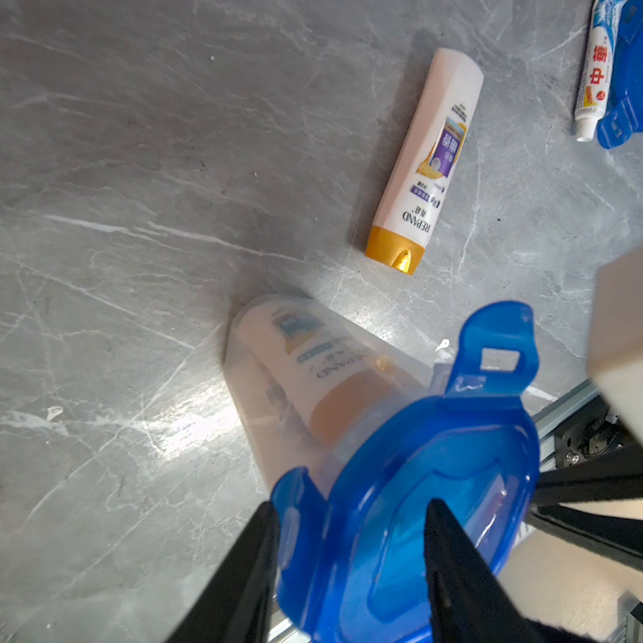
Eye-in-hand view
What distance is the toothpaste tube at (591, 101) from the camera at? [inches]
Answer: Close to 10.6 in.
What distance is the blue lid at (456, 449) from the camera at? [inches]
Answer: Close to 3.9 in.
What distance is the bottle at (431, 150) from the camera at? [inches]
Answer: Close to 8.2 in.
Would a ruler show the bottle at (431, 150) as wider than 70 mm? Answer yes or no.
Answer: No.
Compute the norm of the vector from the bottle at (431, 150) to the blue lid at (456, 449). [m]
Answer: Approximately 0.166 m.
